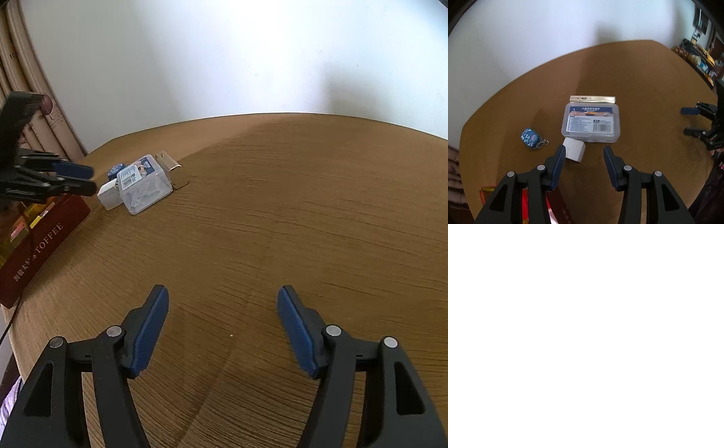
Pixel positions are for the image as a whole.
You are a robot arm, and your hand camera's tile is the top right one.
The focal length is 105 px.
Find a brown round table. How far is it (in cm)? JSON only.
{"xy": [646, 96], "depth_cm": 23.9}
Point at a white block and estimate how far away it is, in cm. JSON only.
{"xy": [574, 151], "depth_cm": 14.5}
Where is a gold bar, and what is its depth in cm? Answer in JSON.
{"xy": [592, 99], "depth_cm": 17.5}
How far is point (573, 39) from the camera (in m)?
0.274
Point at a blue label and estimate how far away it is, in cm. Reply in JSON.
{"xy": [591, 123], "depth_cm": 15.7}
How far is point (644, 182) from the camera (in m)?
0.060
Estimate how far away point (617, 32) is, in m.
0.288
